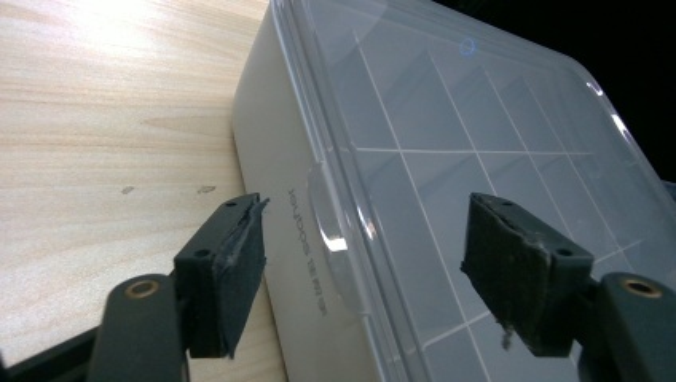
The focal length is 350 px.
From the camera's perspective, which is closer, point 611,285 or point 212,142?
point 611,285

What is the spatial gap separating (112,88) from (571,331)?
0.20m

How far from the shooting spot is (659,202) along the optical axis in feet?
0.89

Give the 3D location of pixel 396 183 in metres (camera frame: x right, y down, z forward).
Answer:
(0.027, -0.004, 0.163)

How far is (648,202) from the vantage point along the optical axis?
0.27 metres

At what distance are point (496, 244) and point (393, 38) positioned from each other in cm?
14.5

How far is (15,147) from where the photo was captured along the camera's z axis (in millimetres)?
135

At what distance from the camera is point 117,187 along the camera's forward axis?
14.8cm

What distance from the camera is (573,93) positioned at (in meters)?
0.29

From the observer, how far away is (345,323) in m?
0.10

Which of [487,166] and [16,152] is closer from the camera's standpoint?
[16,152]

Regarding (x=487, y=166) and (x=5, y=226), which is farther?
(x=487, y=166)

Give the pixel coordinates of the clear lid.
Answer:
(479, 144)

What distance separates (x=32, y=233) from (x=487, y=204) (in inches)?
6.16

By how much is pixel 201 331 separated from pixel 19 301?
96mm

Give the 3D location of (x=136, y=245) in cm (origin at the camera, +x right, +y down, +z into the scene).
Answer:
(-8.3, 2.3, 14.2)

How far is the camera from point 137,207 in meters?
0.15

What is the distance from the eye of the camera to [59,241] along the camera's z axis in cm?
13.0
